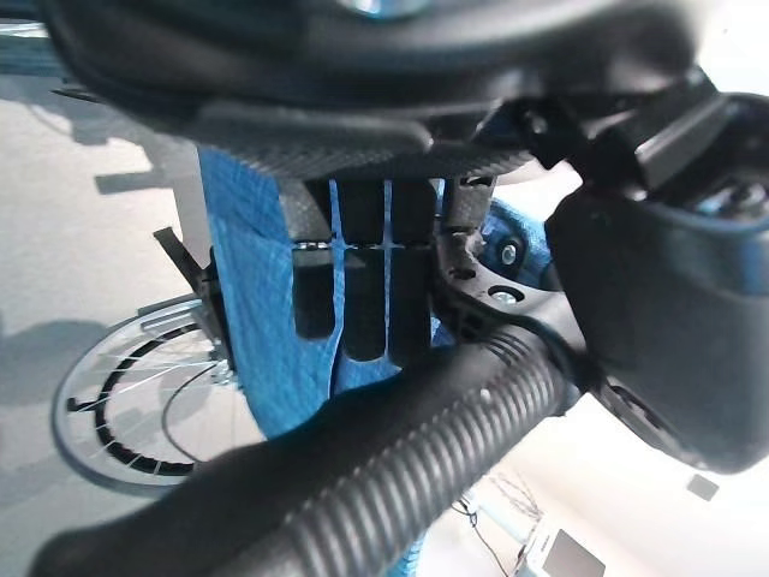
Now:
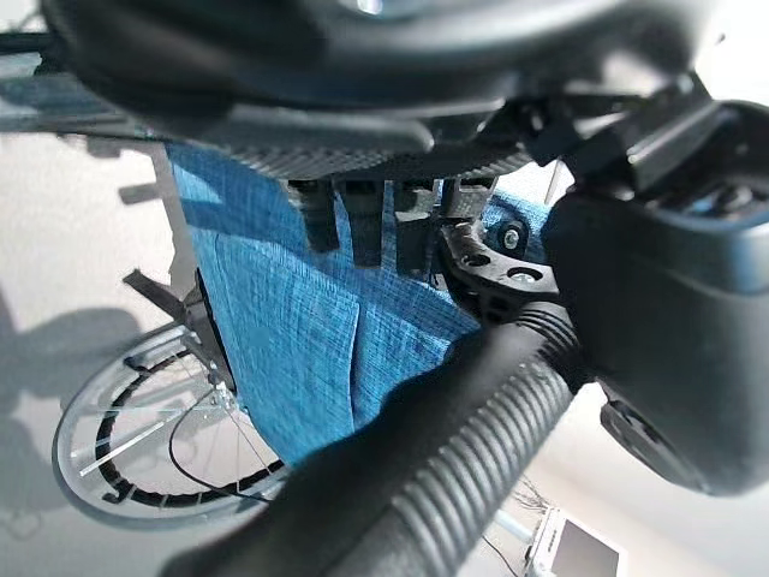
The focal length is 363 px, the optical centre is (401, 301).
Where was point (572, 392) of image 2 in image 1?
on the gripper
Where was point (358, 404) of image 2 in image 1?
hidden
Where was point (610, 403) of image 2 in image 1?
on the gripper
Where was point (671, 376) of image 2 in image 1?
on the gripper
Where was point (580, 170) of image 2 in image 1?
on the gripper
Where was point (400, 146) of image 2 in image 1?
on the gripper
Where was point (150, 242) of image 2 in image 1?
hidden
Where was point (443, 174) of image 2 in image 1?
on the gripper
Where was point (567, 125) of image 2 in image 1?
on the gripper
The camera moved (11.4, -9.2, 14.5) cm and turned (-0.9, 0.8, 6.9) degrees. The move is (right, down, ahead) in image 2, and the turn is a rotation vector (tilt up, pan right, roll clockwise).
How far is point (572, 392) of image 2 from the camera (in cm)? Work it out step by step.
Match in image 1: it moves with the camera, so can't triangulate
Depth ≈ 7.8 cm
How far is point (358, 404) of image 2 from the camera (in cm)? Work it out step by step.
Match in image 1: hidden, so can't triangulate
Depth ≈ 22.2 cm
